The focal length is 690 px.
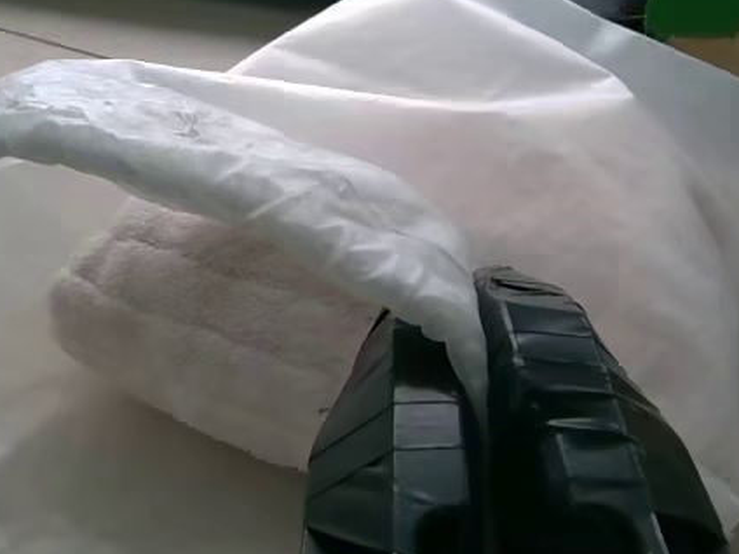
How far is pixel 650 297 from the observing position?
4.59 inches

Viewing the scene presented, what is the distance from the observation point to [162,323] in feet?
0.42

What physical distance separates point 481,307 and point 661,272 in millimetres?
60

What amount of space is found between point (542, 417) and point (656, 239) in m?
0.07

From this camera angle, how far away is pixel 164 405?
5.10 inches

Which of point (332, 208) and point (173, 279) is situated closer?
point (332, 208)

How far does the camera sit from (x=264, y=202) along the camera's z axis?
0.234ft

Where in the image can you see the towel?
[213,307]

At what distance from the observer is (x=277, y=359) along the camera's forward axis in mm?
123

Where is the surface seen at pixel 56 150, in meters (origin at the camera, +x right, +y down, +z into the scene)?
(-0.035, -0.014, 0.077)

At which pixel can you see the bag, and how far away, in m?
[187,150], 0.075 m

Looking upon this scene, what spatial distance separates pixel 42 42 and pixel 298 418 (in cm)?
26.6

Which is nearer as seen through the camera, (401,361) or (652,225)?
(401,361)

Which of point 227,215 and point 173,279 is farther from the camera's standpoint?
point 173,279

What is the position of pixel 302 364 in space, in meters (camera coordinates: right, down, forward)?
(-0.012, 0.015, 0.122)

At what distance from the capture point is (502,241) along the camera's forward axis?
0.403 ft

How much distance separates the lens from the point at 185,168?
0.241ft

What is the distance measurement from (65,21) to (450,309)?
12.72 inches

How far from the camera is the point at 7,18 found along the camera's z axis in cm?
31.9
